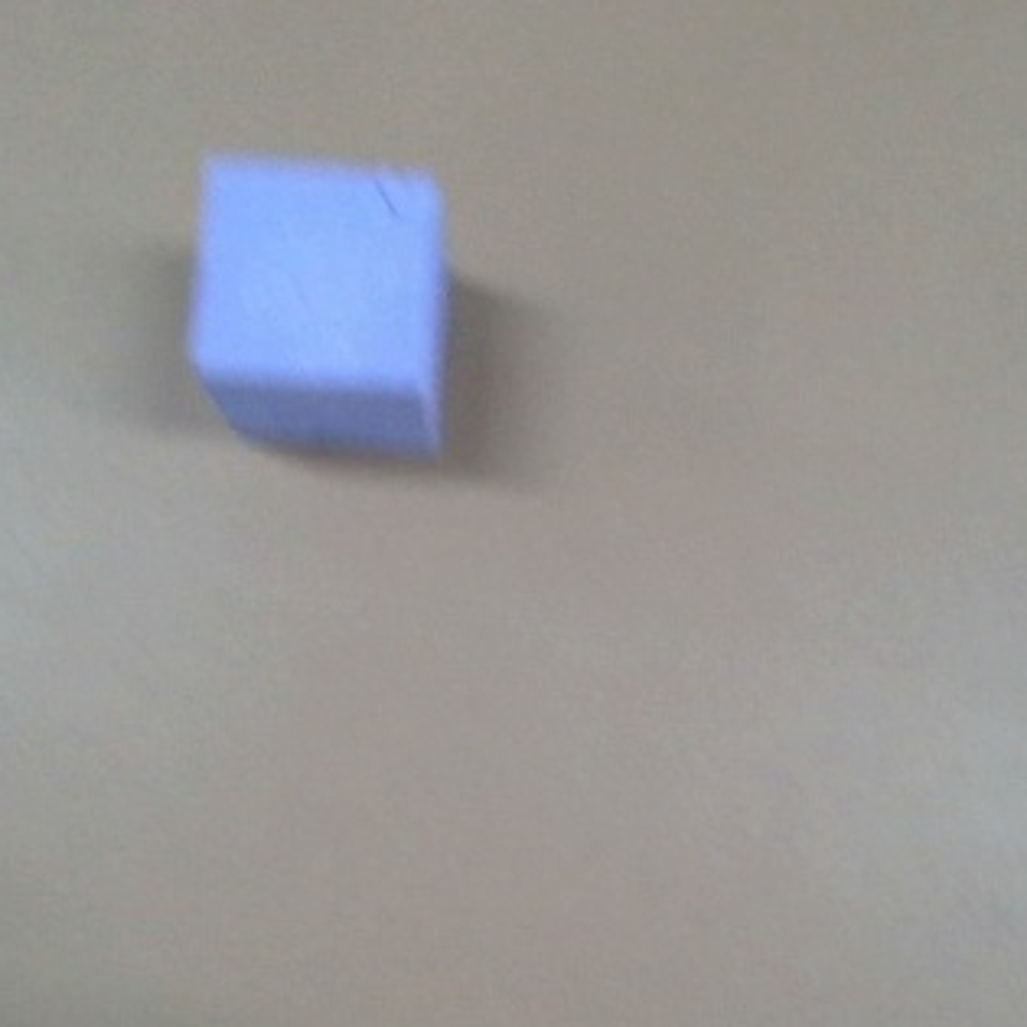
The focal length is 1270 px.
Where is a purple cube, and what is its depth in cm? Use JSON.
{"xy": [324, 298], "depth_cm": 33.6}
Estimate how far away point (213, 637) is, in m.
0.39
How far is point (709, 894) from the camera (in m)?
0.39
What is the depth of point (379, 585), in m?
0.39
